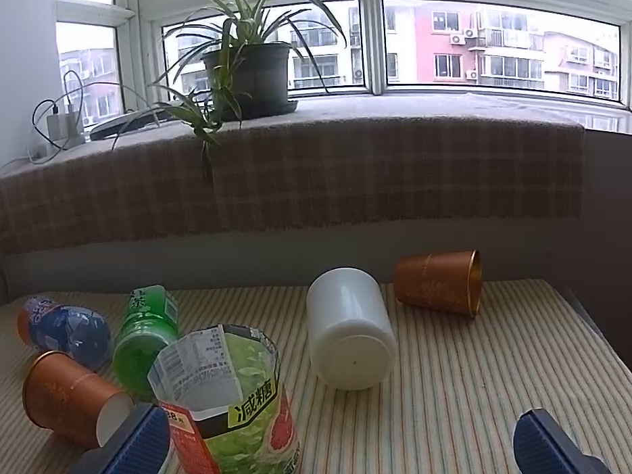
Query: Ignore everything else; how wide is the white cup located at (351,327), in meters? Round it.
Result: Around 0.07 m.
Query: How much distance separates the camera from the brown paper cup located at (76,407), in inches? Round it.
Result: Around 10 in.
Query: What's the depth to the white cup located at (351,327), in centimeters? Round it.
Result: Around 32 cm.
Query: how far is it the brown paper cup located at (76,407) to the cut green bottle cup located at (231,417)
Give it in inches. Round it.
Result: Around 6 in.
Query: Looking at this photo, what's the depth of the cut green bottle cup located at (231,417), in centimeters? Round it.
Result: Around 21 cm.
